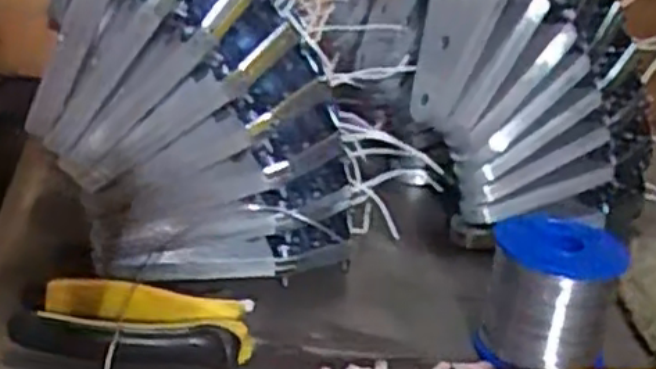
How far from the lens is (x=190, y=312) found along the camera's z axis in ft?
1.356

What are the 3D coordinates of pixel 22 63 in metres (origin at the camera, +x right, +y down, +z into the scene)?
(-0.244, -0.097, 0.699)

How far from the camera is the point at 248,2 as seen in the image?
16.33 inches

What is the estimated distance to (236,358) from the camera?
0.403 m

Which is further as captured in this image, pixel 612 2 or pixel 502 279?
pixel 612 2

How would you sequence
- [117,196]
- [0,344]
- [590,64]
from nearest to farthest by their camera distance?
[0,344]
[117,196]
[590,64]

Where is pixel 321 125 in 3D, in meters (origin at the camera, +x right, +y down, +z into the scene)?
(-0.004, -0.031, 0.463)

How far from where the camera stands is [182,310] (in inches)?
16.30

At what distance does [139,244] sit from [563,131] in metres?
0.265

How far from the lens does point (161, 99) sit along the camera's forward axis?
43.0cm

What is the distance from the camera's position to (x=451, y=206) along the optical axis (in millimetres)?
572

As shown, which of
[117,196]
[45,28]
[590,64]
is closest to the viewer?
[117,196]

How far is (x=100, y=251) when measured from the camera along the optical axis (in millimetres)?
462

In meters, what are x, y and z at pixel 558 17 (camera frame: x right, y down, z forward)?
(0.137, -0.099, 0.513)

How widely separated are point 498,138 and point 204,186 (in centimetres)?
18.8

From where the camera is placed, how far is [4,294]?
42.2 centimetres

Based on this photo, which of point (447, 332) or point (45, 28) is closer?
point (447, 332)

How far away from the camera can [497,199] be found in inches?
21.34

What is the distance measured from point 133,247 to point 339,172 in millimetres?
117

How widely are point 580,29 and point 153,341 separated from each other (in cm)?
30.9

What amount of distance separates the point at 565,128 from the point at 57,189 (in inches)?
11.92

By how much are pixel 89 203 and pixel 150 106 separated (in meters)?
0.061

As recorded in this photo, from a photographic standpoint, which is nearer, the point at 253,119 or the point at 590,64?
the point at 253,119
